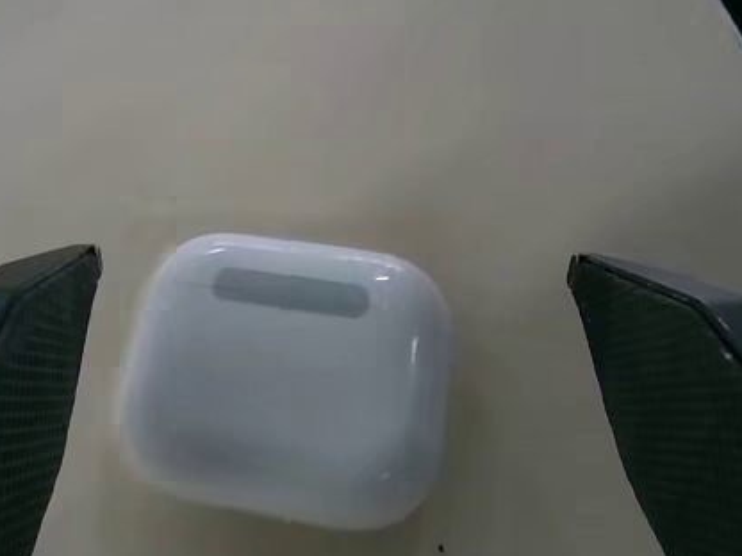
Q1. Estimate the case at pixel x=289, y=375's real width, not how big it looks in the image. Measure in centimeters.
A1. ~5.7 cm

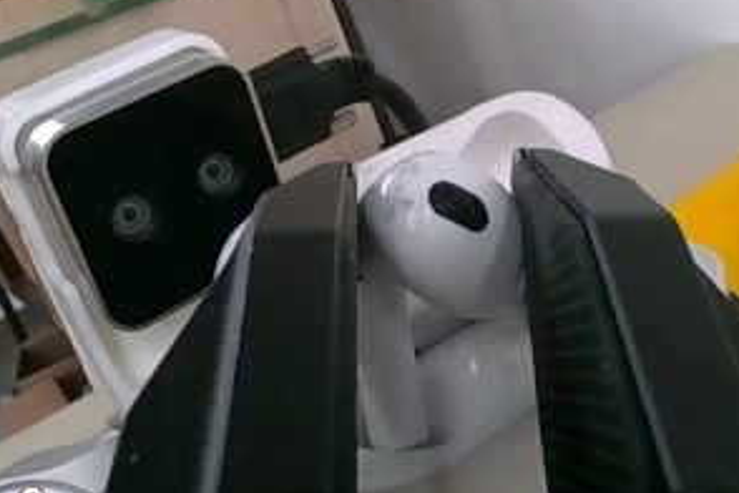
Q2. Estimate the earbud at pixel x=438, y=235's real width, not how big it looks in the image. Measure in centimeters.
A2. ~1.3 cm

